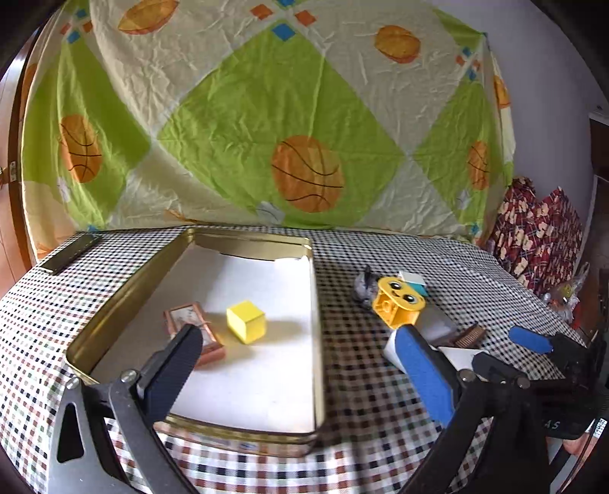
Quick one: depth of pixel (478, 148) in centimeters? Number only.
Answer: 48.2
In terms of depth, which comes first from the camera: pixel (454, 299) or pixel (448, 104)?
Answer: pixel (454, 299)
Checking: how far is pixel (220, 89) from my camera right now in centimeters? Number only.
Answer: 32.3
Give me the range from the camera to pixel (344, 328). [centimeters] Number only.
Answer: 25.2
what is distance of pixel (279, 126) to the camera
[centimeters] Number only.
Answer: 38.5
